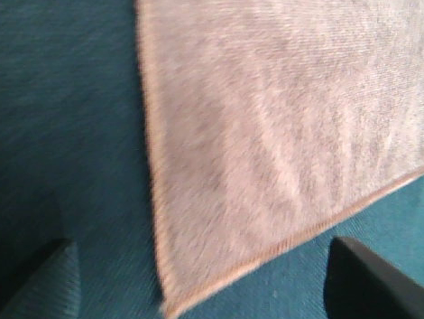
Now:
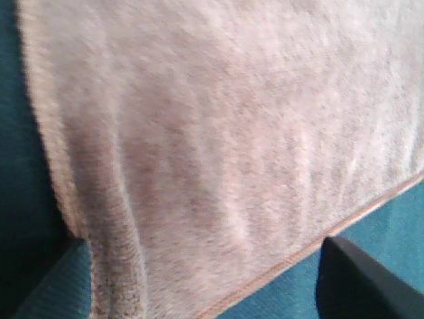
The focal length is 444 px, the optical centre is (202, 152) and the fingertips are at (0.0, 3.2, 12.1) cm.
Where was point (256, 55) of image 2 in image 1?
[309, 36]
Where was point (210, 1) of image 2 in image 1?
out of view
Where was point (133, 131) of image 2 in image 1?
[214, 95]
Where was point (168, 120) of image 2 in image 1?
[239, 88]
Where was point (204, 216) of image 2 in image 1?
[264, 171]
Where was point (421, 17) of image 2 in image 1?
out of view
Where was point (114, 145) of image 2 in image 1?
[199, 104]
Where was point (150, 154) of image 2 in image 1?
[226, 115]
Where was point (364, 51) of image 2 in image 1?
[400, 37]
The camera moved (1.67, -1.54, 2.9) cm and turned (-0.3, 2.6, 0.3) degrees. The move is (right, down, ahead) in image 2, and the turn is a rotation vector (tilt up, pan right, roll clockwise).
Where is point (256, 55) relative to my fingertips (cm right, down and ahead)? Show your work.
Same point in image 1: (309, 36)
Lens distortion: small
Corrected for the turn = (309, 36) rotated by (0.3, -2.6, -0.3) degrees = (287, 34)
Parallax in x = 287 - 256 = 31 px
Pixels from centre = 287 - 202 = 85 px
Depth = (focal length * move right - pixels from centre * move ahead) / parallax = (444 * 1.67 - 85 * 2.9) / 31 = (741.48 - 246.5) / 31 = 494.98 / 31 = 16.0 cm
Right of the camera = (x - centre x) * depth / focal length = (256 - 202) * 16.0 / 444 = 1.9 cm
Down from the camera = (y - centre y) * depth / focal length = (55 - 152) * 16.0 / 444 = -3.5 cm
Offset = (right, down, depth) - fingertips = (1.9, -3.5, 16.0) - (0.0, 3.2, 12.1) = (1.9, -6.7, 3.9) cm
Between the fingers? no
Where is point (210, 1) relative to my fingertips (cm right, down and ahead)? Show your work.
Same point in image 1: out of view, so can't triangulate
Estimated depth ≈ 14.6 cm
Right of the camera = (x - centre x) * depth / focal length = (210 - 202) * 14.6 / 444 = 0.3 cm
Down from the camera = (y - centre y) * depth / focal length = (1 - 152) * 14.6 / 444 = -5.0 cm
Offset = (right, down, depth) - fingertips = (0.3, -5.0, 14.6) - (0.0, 3.2, 12.1) = (0.3, -8.2, 2.5) cm
Between the fingers? no
